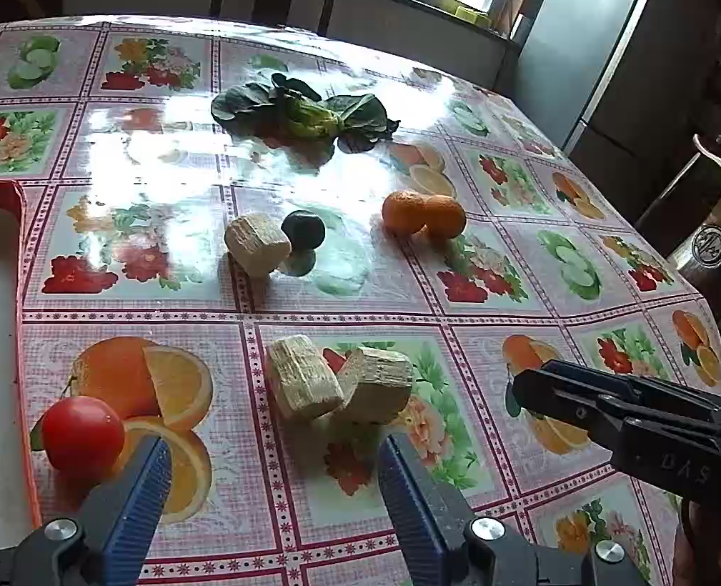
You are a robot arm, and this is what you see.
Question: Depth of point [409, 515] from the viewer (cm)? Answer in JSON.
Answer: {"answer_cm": 9}

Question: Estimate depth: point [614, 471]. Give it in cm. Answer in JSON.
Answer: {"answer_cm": 25}

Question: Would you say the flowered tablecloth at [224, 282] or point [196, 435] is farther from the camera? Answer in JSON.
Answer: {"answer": "flowered tablecloth at [224, 282]"}

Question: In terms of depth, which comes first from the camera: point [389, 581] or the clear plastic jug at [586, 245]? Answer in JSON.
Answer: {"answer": null}

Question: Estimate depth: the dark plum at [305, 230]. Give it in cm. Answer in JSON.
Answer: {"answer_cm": 27}

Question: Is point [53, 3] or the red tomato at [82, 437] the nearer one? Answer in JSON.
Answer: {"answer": "red tomato at [82, 437]"}

